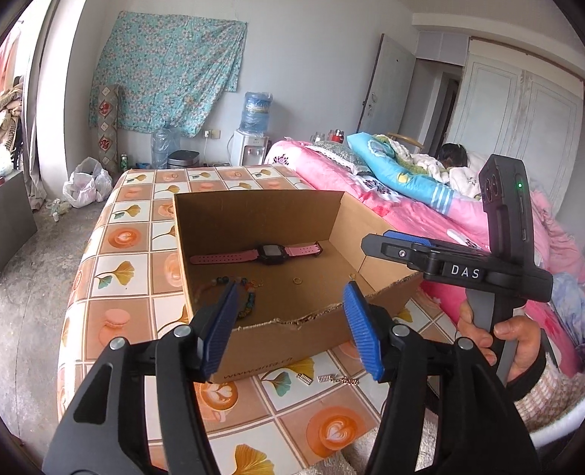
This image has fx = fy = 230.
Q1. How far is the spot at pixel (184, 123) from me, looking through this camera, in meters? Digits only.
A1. 1.699

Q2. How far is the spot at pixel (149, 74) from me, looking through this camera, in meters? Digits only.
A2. 1.283

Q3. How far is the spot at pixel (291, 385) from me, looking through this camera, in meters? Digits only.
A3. 0.216

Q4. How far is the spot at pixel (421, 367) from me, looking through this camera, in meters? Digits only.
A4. 0.059

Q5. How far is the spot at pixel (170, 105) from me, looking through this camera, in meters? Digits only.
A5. 1.553

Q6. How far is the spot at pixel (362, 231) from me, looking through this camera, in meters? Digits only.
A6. 0.389

